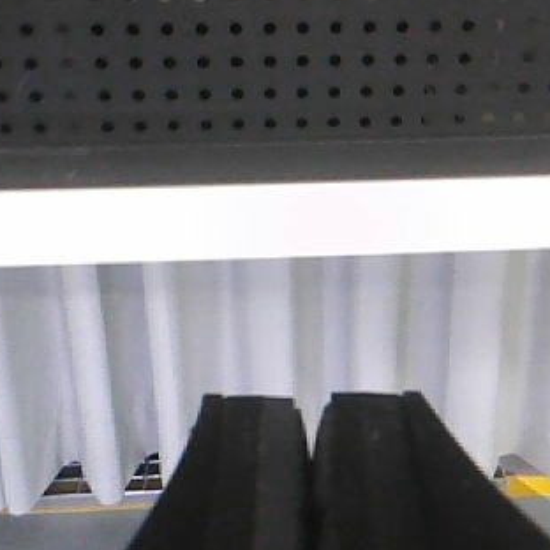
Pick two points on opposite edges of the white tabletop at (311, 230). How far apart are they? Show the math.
Real span ~ 3.8 cm
Endpoints: (310, 183), (313, 256)
Span in the image = sqrt((313 - 310)**2 + (256 - 183)**2) = 73 px
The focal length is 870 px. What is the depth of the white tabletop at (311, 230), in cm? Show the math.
Depth = focal length * real span / span in the image = 870 * 3.8 / 73 = 45.3 cm
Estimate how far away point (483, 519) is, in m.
0.09
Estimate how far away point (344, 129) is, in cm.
45.0
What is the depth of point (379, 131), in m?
0.45
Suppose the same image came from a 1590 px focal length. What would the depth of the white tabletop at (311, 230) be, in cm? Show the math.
Depth = focal length * real span / span in the image = 1590 * 3.8 / 73 = 82.8 cm
